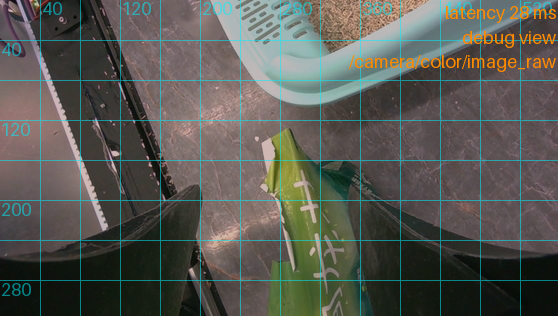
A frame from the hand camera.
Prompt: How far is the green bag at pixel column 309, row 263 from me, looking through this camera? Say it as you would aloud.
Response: Twenty-one centimetres

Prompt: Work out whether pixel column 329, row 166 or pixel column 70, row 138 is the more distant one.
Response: Pixel column 70, row 138

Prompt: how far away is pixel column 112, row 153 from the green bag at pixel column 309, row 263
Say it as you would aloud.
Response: Forty centimetres

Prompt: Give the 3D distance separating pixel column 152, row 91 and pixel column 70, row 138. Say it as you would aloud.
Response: Seventeen centimetres

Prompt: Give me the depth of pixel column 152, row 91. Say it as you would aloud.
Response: Forty-five centimetres

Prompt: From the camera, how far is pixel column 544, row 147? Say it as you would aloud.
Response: Thirty-four centimetres

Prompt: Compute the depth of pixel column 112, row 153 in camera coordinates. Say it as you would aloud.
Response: Forty-six centimetres

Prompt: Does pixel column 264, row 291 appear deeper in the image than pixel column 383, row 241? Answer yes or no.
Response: Yes

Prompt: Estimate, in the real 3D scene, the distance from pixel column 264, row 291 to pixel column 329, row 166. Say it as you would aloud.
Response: Twenty-one centimetres

